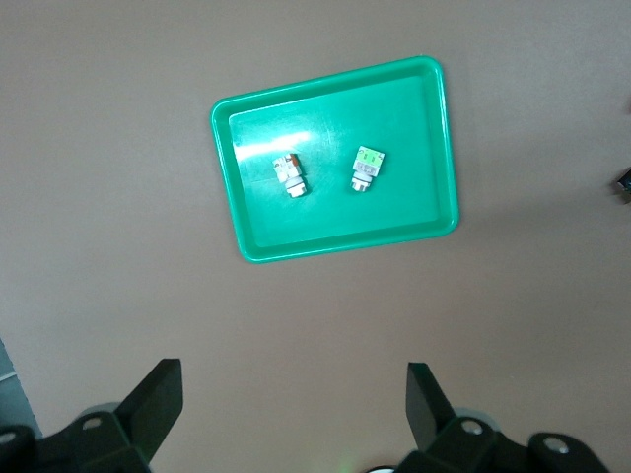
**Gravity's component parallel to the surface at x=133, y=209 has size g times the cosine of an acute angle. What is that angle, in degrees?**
90 deg.

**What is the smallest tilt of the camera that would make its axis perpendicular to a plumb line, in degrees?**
76 deg.

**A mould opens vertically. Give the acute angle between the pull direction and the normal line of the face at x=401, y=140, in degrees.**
1 deg.

